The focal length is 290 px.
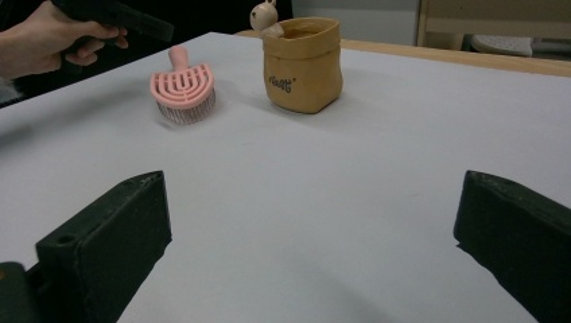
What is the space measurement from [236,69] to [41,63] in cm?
24.2

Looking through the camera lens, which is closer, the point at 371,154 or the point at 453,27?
the point at 371,154

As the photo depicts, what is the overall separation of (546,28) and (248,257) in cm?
142.9

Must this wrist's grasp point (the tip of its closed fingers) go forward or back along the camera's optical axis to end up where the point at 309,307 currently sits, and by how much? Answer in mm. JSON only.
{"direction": "forward", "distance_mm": 36}

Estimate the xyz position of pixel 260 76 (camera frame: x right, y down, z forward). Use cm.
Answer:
(-3.4, -12.0, 41.2)

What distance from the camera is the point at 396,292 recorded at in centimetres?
14.7

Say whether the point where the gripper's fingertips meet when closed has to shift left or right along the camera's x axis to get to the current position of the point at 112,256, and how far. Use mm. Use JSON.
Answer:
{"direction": "left", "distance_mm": 47}

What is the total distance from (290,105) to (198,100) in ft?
0.331

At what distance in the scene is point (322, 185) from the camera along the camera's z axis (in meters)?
0.217

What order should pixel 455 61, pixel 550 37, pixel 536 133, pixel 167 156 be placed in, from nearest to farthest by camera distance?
pixel 536 133, pixel 167 156, pixel 455 61, pixel 550 37

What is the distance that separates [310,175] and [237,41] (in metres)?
0.445

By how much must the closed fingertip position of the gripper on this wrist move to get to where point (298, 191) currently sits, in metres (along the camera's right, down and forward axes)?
(0.001, 0.016, 0.104)

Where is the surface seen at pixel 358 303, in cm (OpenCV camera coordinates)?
(3.7, 7.1, 14.6)

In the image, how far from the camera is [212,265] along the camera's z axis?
177mm

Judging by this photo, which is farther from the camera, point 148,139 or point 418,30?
point 418,30

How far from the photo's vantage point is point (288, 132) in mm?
282

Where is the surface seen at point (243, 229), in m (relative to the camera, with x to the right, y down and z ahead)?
(-0.028, 0.046, 0.196)

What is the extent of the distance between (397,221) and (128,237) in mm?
156

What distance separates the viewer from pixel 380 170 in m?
0.220

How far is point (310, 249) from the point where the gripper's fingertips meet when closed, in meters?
0.078

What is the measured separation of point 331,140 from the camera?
0.260 m

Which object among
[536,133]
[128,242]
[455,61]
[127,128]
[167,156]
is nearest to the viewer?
[128,242]

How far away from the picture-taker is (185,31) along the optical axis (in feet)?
4.562

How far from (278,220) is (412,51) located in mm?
376

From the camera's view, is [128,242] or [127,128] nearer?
[128,242]

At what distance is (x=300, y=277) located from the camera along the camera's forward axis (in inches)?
6.36

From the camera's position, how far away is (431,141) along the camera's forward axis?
0.236m
